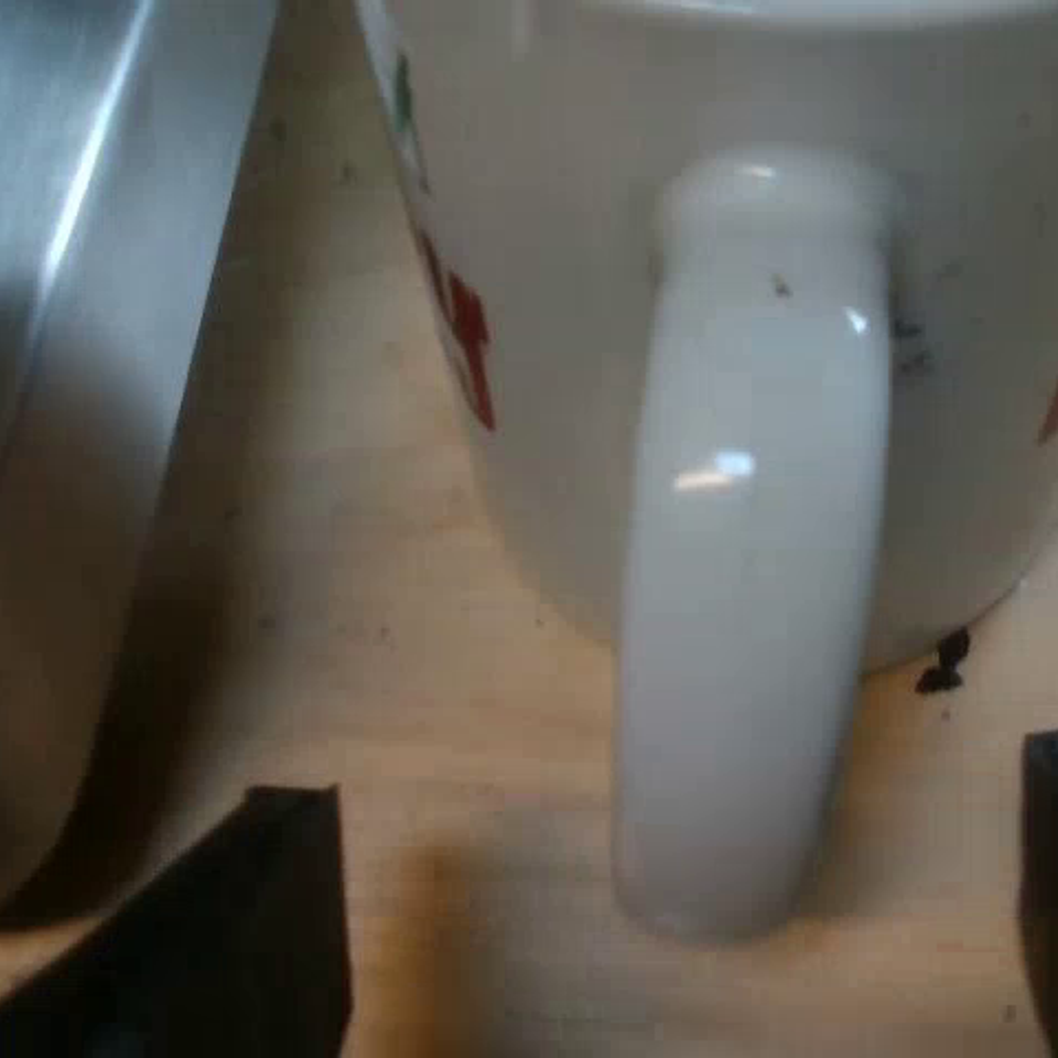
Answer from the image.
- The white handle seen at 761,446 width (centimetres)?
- I'd estimate 1.6 cm.
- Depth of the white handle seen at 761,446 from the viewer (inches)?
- I'd say 3.4 in.
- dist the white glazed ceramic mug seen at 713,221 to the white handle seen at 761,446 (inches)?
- About 0.8 in, straight-line.
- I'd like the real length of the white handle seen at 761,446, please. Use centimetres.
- I'd put the white handle seen at 761,446 at 6.0 cm.
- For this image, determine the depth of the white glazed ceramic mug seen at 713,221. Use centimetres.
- That's 9.7 cm.
